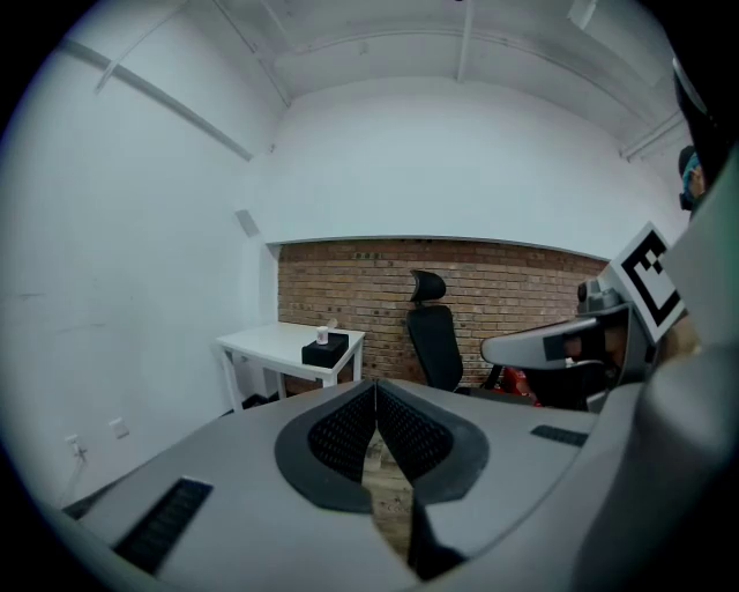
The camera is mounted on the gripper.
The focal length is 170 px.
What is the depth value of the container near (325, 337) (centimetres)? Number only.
76.8
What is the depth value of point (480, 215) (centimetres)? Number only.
95.1
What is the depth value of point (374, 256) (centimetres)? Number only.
123.4
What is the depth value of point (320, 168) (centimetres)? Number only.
113.3
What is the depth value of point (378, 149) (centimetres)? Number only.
105.0
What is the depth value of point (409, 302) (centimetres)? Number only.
119.8
